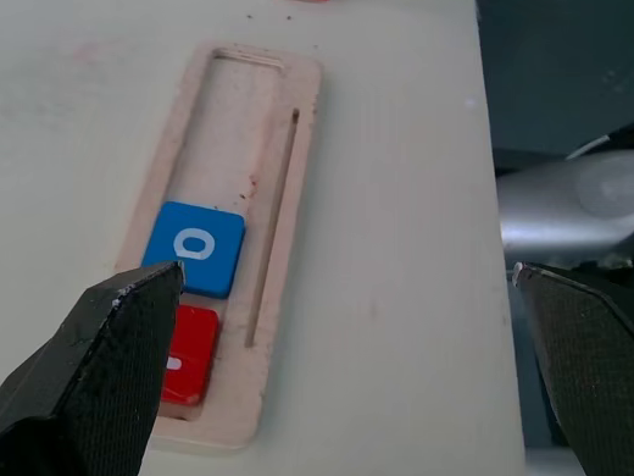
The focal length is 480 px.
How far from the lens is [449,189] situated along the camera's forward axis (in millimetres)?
206

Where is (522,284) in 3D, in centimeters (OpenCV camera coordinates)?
(4.2, 1.0, 9.8)

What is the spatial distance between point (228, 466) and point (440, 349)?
0.083 m

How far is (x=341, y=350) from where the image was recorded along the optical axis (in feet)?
0.556

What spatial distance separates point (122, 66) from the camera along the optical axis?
0.692 ft

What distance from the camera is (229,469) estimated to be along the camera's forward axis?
147 millimetres

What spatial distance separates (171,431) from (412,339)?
0.087 meters

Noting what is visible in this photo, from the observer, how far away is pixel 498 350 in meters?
0.178

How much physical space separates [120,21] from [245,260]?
13.7 cm

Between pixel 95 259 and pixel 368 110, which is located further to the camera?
pixel 368 110

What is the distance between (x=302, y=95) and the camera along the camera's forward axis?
0.695 ft

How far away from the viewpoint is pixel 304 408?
0.521ft

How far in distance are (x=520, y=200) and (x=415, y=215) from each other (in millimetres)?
271

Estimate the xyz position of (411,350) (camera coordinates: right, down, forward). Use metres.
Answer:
(0.034, 0.040, 0.173)

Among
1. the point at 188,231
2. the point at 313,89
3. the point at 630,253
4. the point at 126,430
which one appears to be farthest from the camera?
the point at 630,253

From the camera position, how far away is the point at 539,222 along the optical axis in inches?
16.62

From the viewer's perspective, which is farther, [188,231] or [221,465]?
[188,231]

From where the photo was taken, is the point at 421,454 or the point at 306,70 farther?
the point at 306,70

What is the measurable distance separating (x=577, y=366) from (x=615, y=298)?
14mm

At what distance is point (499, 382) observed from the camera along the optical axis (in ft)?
0.566

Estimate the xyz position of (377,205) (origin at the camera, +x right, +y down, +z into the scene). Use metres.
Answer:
(0.024, -0.013, 0.197)

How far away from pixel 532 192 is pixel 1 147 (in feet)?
1.298

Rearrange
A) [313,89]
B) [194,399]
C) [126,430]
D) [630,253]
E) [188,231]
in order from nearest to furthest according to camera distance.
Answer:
[126,430], [194,399], [188,231], [313,89], [630,253]
